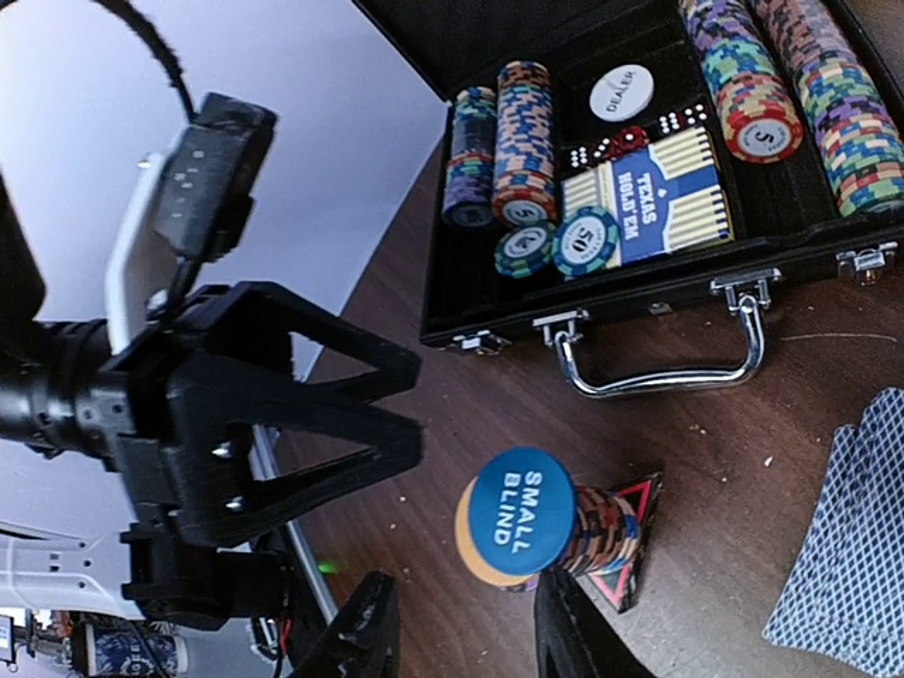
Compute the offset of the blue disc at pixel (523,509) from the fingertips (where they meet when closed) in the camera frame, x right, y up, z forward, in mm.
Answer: (22, -8, 73)
